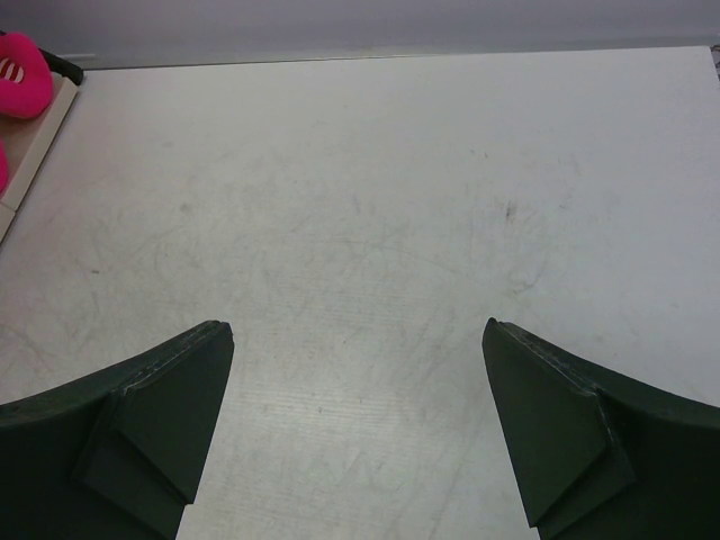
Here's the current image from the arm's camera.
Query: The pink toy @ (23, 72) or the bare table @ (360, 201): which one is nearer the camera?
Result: The bare table.
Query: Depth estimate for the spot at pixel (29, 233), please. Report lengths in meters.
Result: 0.573 meters.
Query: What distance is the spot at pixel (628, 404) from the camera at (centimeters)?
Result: 7.4 centimeters.
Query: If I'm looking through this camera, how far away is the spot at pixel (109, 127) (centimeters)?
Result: 64.2 centimeters.
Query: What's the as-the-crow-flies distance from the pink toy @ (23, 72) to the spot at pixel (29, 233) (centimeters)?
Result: 22.6 centimeters.
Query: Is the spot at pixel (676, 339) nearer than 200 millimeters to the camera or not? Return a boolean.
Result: False
